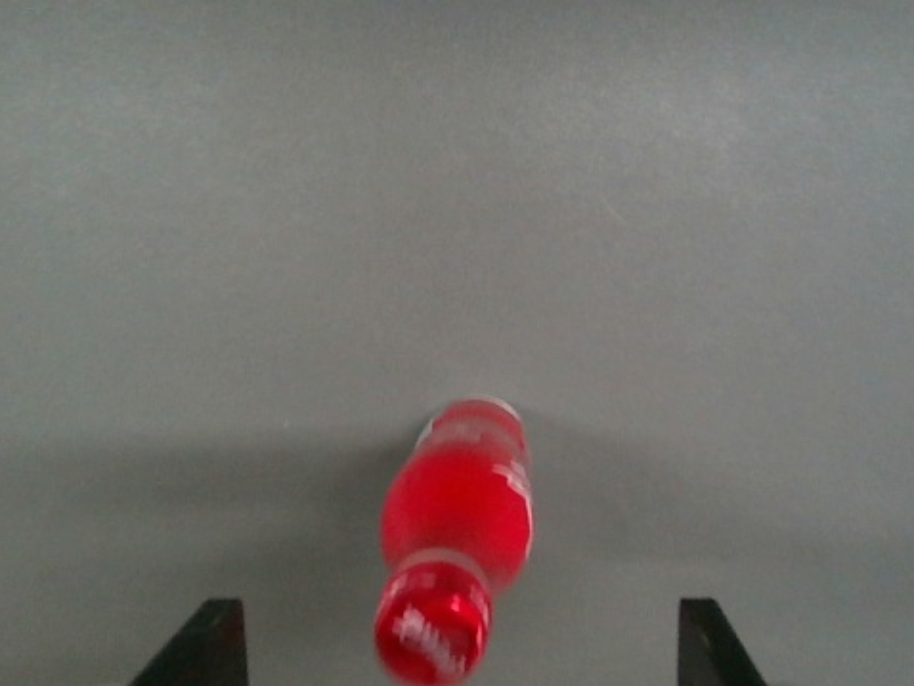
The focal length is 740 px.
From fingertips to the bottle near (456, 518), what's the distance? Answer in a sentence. From the end effector fingertips to the bottle near (456, 518) it is 0.05m.
